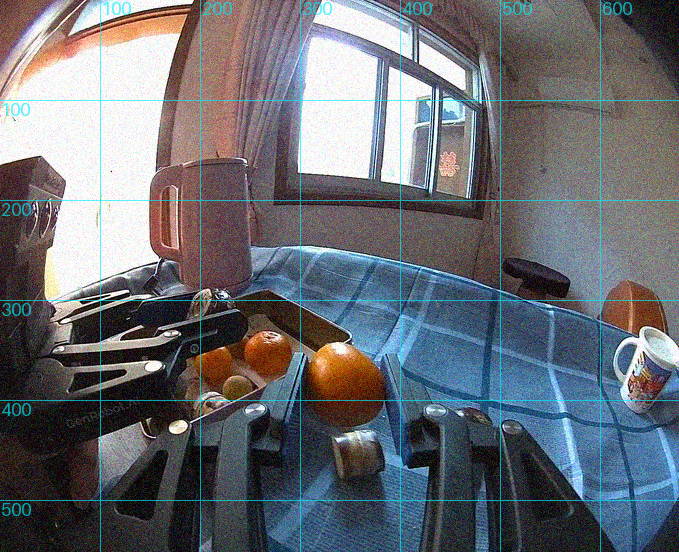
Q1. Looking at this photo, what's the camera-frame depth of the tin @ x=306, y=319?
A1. Roughly 28.6 cm.

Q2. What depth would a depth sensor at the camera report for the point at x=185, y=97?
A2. Around 69.6 cm.

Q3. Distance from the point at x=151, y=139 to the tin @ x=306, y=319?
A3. That's roughly 110.3 cm.

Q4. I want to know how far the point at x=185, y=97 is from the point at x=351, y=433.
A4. About 123.8 cm, straight-line.

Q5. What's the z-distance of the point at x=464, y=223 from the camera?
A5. I'd estimate 192.2 cm.

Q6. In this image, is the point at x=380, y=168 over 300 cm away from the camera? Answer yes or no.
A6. No

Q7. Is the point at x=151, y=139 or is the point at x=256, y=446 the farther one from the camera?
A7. The point at x=151, y=139 is farther.

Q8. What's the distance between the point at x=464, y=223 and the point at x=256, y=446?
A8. My estimate is 220.9 cm.

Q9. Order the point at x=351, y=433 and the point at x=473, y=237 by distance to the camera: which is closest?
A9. Looks like the point at x=351, y=433.

